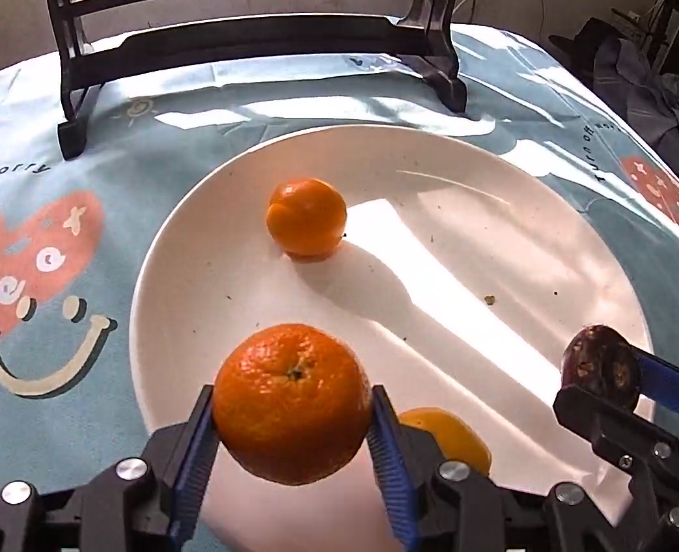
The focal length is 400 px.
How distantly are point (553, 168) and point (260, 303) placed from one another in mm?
271

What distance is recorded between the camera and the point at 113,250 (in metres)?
0.193

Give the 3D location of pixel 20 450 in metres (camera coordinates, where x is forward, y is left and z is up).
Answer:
(0.121, 0.138, -0.077)

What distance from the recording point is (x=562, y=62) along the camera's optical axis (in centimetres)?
96.4

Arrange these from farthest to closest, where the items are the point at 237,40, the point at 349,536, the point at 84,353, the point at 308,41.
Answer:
the point at 308,41, the point at 237,40, the point at 84,353, the point at 349,536

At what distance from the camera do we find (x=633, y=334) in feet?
0.575

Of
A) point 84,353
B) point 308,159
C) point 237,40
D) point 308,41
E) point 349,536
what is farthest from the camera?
point 308,41

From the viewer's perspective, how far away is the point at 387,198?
241 millimetres

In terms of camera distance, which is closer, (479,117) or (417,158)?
(417,158)

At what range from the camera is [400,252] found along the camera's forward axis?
21.6 centimetres

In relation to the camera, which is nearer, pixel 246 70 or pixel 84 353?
pixel 84 353

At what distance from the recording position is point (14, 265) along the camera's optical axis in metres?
0.175

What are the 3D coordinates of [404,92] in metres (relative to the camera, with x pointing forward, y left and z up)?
(0.350, -0.065, 0.174)

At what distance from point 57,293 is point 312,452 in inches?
6.50

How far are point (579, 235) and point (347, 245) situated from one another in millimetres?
147

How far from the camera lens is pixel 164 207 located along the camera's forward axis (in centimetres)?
21.5

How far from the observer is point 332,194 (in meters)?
0.192

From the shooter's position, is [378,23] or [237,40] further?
[378,23]

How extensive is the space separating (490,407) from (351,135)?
0.174m

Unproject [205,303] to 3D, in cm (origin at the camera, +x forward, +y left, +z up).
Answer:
(17.4, 6.0, -1.2)

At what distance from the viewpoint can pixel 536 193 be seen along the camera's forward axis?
0.234 meters

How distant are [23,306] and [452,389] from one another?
8.67 inches

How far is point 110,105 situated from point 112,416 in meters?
0.281
